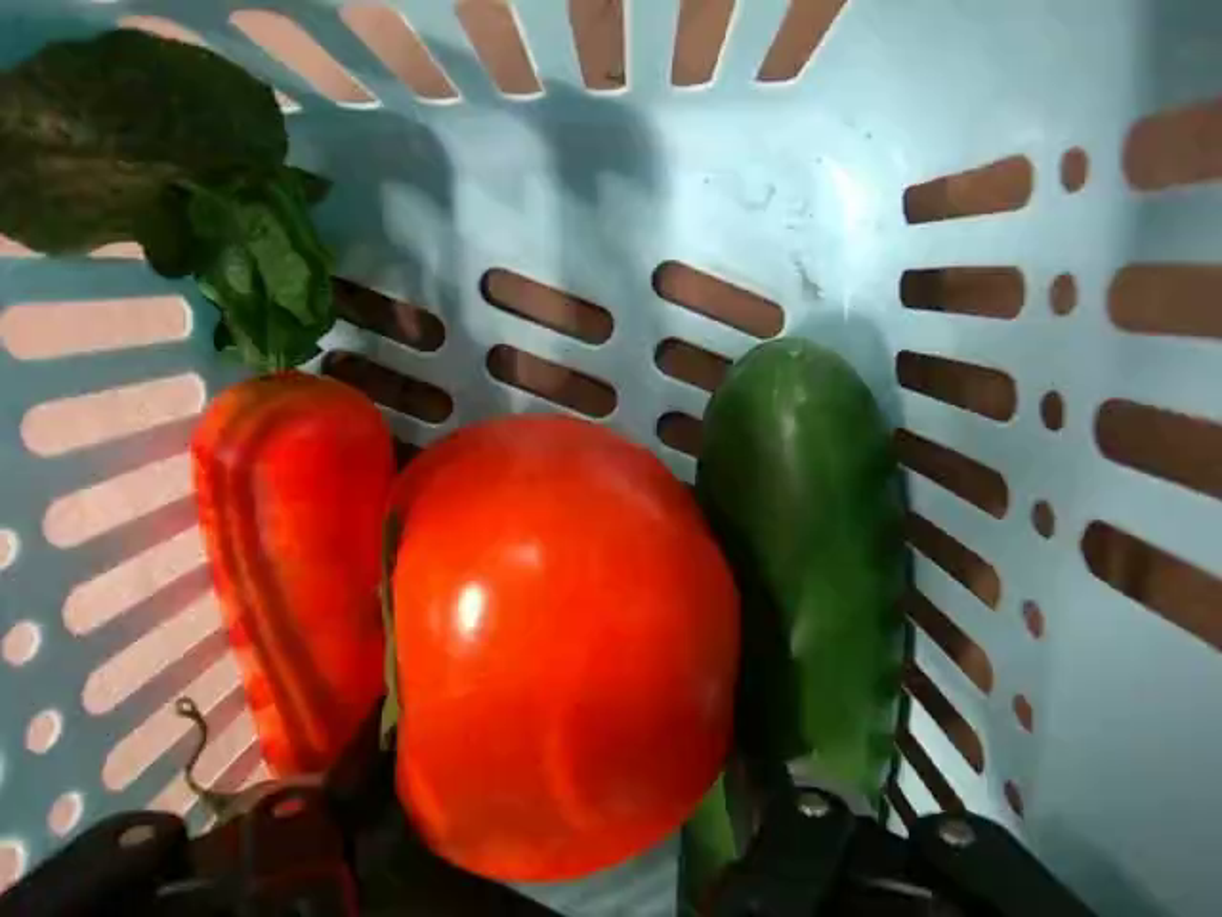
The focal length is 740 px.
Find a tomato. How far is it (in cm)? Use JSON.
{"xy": [566, 600], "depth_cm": 11.8}
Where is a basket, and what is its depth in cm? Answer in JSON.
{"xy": [957, 191], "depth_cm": 12.1}
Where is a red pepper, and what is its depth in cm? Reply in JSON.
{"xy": [291, 449], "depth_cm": 15.1}
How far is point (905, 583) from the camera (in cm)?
15.7
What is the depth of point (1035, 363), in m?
0.105
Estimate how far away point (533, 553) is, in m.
0.118
